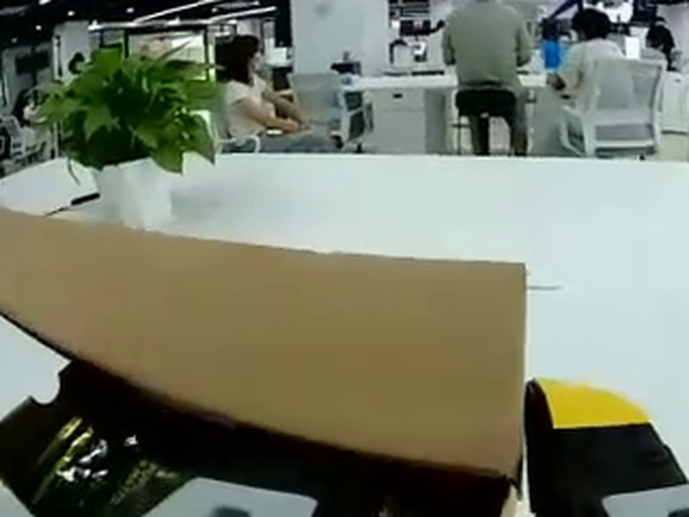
The camera sees the point at (380, 175) at a depth of 0.96 meters.
The distance from the camera to the point at (233, 158) is 1.25 meters.
The point at (440, 85) sits deeper in the scene than the point at (108, 147), by 2.52 meters.
Going straight from the point at (502, 203) to the point at (380, 175) covers 0.31 meters.
